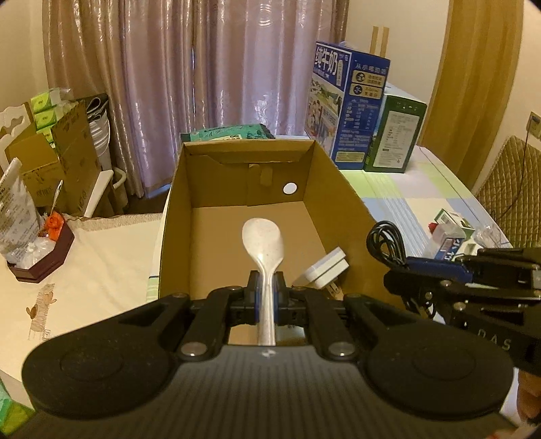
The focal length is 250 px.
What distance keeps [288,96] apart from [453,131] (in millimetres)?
941

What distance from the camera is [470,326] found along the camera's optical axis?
0.081m

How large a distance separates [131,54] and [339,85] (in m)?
1.203

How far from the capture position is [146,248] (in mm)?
689

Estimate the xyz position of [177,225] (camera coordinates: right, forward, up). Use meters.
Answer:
(-0.105, 0.276, -0.012)

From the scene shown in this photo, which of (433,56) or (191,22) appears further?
(191,22)

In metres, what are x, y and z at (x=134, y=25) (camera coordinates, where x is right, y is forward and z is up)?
(-0.708, 0.897, 1.007)

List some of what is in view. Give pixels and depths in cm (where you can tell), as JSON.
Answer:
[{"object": "open cardboard box", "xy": [176, 203]}, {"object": "blue carton", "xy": [347, 108], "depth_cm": 46.1}, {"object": "white spoon", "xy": [263, 240], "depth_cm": 17.4}, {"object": "white plug adapter", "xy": [326, 273], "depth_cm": 28.1}, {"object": "cable", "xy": [387, 241]}, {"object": "green carton", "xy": [394, 133], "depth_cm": 50.2}]

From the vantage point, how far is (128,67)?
1.047 meters

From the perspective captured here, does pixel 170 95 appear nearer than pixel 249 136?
No

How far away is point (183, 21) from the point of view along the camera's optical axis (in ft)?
3.122

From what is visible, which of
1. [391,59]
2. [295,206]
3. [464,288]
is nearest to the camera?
[464,288]

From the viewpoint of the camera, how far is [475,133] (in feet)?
2.366

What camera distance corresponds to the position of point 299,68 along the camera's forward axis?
1.234 metres

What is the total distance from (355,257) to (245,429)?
276mm

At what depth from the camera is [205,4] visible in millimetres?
910

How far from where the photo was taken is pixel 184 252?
1.004 feet

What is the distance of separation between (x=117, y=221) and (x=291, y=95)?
1.138 metres
